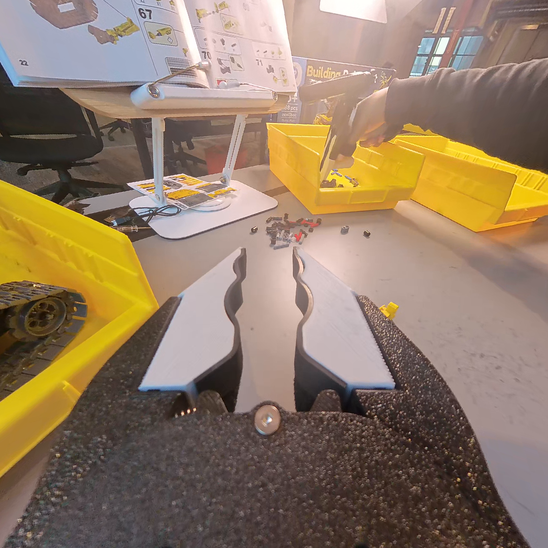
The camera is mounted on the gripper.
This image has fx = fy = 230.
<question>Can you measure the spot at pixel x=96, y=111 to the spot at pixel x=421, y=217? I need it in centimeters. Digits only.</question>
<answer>51.4</answer>
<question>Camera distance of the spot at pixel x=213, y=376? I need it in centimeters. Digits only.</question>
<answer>6.6</answer>
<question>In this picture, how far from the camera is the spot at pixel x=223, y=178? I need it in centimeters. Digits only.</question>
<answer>45.9</answer>
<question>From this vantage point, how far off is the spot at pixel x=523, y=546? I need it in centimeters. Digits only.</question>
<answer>4.0</answer>
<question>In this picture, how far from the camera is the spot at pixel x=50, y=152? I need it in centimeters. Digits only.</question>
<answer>140.4</answer>
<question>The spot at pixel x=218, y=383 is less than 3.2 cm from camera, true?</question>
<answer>no</answer>
